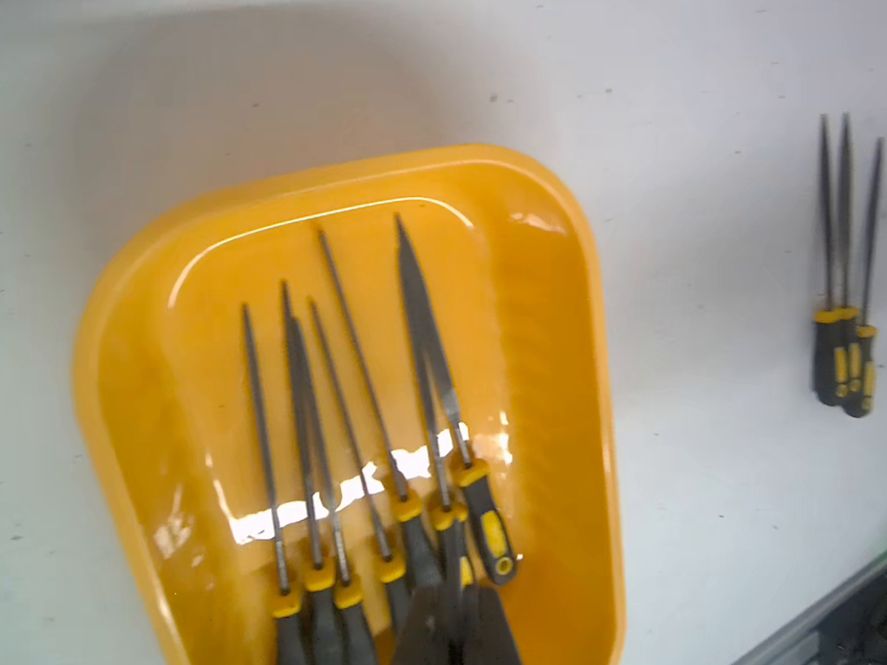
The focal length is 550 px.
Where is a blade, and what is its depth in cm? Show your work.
Pixel: (416, 294)
Opposite edges: (398, 238), (461, 459)
Size in pixels = sqrt((461 - 398)^2 + (459 - 238)^2) = 230 px
Actual size ≈ 10.5 cm
Depth = focal length * actual size / size in pixels = 550 * 10.5 / 230 = 25.1 cm
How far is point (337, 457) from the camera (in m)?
0.241
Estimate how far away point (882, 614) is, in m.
0.461
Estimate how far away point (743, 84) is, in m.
0.298
